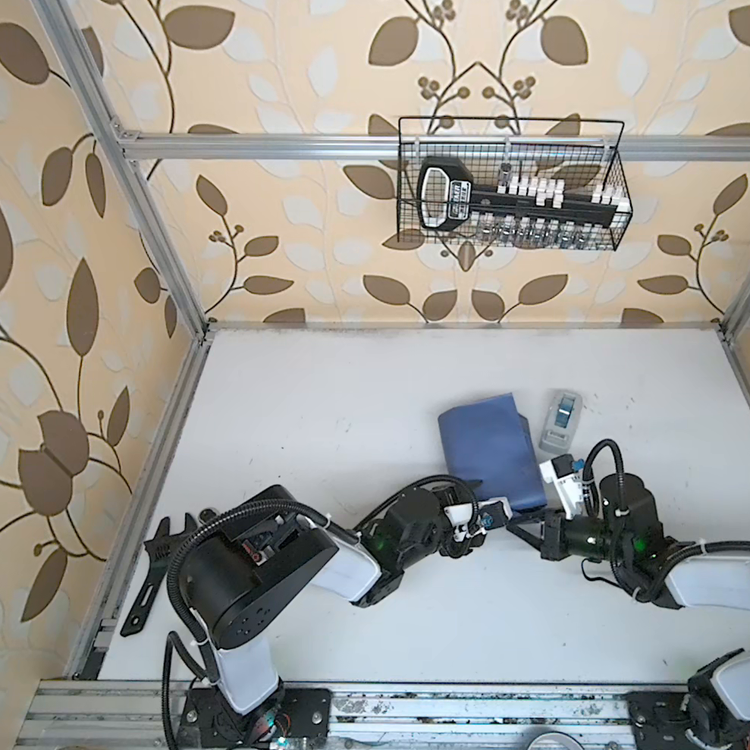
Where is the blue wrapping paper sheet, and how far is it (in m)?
(490, 444), 0.953 m
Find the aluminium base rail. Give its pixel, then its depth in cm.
(60, 718), 77.1 cm
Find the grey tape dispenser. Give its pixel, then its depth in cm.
(563, 416), 102.0 cm
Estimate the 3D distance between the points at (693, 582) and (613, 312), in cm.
72.5
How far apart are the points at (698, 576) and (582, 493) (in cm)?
21.8
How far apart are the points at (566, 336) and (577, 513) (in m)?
0.51
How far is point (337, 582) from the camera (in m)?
0.61
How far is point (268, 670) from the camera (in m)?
0.63
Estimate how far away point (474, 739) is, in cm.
74.6
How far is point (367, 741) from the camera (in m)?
0.74
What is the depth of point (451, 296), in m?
1.21
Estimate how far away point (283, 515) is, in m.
0.53
